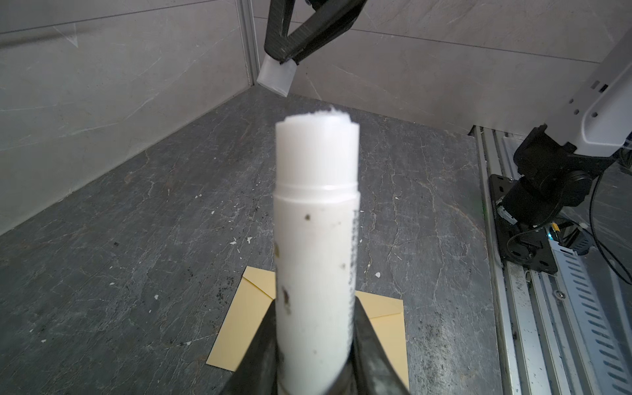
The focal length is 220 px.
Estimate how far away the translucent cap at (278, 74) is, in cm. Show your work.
Actual size ≈ 2.5 cm
Edge pixels: (260, 68), (292, 79)
Size in pixels = √((292 - 260)² + (79 - 68)²) = 34 px
Depth = focal length · actual size / size in pixels = 220 · 2.5 / 34 = 16.2 cm
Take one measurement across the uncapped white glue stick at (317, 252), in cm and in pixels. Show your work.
Actual size ≈ 2.3 cm
Edge pixels: (274, 252), (356, 252)
Size in pixels = 356 - 274 = 82 px
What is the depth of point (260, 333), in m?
0.072
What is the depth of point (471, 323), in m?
0.280
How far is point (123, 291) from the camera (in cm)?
29.4
